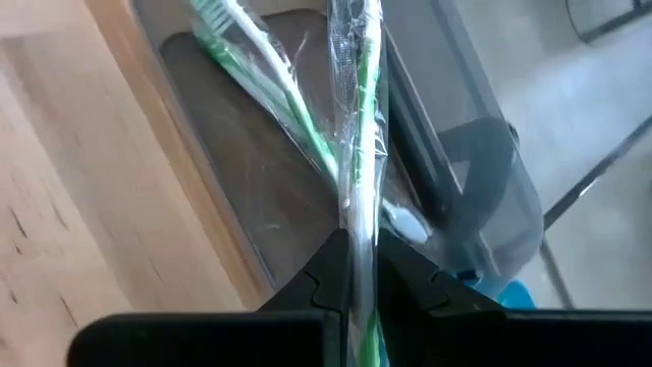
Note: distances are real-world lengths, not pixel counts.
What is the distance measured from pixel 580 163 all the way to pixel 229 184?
244.5cm

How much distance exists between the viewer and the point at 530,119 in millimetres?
1848

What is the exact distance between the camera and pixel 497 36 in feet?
6.003

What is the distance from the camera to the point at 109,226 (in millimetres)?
149

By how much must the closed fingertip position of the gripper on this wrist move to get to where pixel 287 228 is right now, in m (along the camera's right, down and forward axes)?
(-0.036, 0.008, 0.078)

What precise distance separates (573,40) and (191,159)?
284.1 cm

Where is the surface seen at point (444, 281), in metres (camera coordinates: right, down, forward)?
(0.023, 0.021, 0.068)

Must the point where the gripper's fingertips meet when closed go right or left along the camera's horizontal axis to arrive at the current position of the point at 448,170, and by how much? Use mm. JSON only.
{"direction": "right", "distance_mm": 68}

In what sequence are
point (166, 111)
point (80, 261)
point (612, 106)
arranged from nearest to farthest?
point (80, 261) → point (166, 111) → point (612, 106)

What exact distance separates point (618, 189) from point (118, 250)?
2876mm

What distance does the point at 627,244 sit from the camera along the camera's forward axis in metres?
2.128

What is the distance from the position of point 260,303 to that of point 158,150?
9.4cm

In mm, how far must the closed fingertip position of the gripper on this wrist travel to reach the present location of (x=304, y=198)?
90

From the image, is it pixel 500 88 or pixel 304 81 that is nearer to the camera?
pixel 304 81

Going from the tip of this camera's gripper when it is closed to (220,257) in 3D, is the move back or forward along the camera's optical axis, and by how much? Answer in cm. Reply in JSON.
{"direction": "forward", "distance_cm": 6.0}

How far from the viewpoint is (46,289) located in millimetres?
136

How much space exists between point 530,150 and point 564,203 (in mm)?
393

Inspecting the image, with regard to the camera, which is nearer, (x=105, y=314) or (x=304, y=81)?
(x=105, y=314)

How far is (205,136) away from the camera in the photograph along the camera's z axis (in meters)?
0.173

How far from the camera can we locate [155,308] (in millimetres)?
152

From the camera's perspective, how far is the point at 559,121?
6.531 feet

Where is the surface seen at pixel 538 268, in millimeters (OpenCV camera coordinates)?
(1062, 444, 1684)

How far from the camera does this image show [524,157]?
177.0cm

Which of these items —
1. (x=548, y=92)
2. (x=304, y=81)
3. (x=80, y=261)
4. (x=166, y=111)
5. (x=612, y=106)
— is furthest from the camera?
(x=612, y=106)

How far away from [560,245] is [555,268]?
5.54 inches

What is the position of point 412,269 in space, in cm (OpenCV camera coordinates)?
(1.8, 2.0, 7.4)
